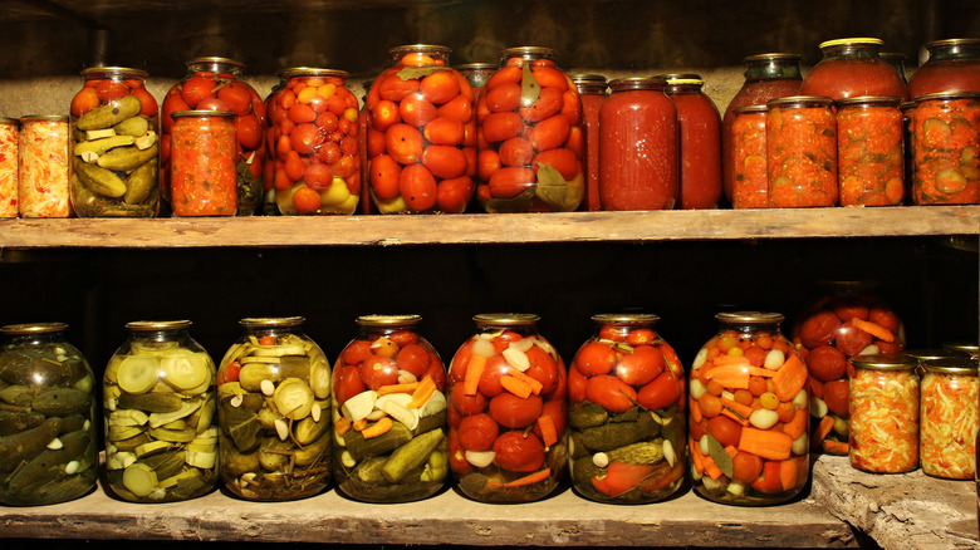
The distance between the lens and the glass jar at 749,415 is 1.6 meters.
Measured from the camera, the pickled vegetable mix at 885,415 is 1.6 meters away.
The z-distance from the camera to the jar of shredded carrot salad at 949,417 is 1.5 meters.
